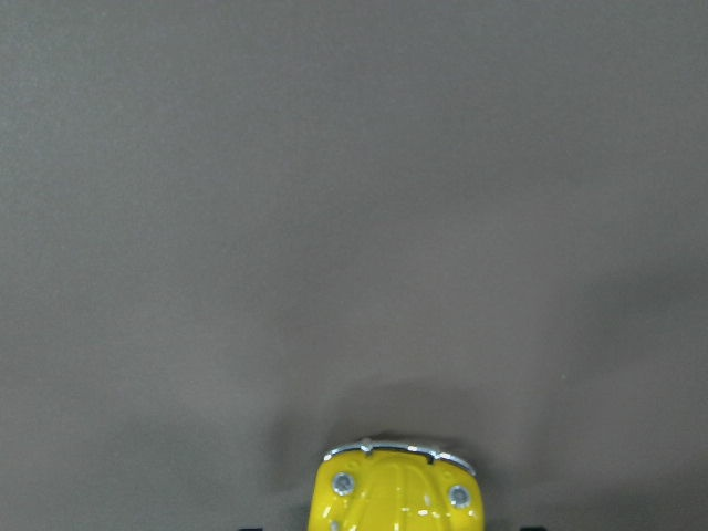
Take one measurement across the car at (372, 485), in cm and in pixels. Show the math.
True size ≈ 4.4 cm
Edges: (314, 485), (477, 485)
Size in the image = 477 - 314 = 163 px
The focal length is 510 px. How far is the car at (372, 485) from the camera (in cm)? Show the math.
Depth = focal length * true size / size in the image = 510 * 4.4 / 163 = 13.8 cm
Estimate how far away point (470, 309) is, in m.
0.152
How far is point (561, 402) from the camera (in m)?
0.158
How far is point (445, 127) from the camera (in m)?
0.142
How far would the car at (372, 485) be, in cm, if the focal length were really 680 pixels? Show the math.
Depth = focal length * true size / size in the image = 680 * 4.4 / 163 = 18.4 cm
